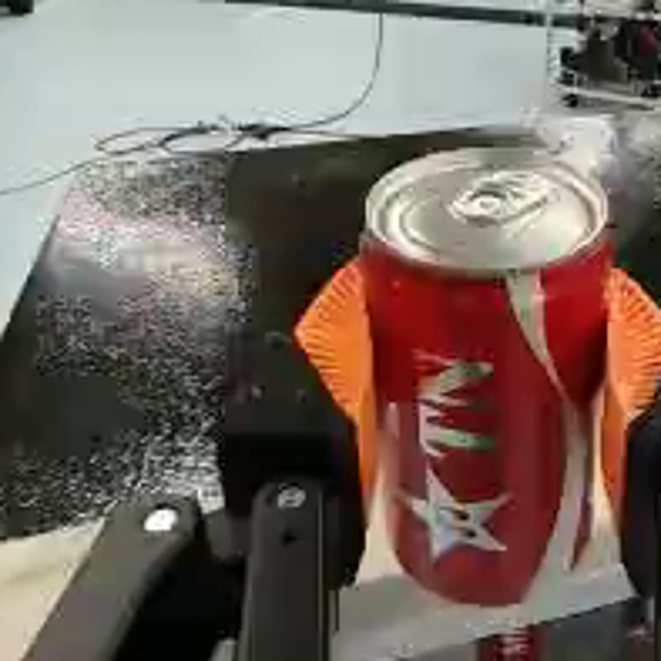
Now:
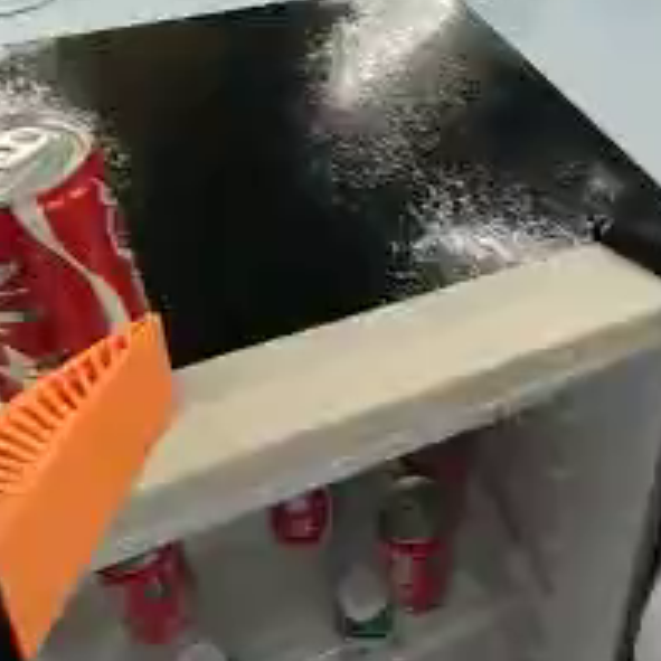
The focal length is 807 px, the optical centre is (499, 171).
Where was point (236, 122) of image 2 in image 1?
hidden
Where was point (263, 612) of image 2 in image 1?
out of view
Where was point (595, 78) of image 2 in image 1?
out of view
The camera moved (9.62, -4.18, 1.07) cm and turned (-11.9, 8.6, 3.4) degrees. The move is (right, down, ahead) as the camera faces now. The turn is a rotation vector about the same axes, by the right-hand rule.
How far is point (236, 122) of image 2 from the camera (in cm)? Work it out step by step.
Same point in image 1: hidden, so can't triangulate
Depth ~ 48.0 cm
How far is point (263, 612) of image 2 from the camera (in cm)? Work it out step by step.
Same point in image 1: out of view, so can't triangulate
Depth ~ 65.9 cm
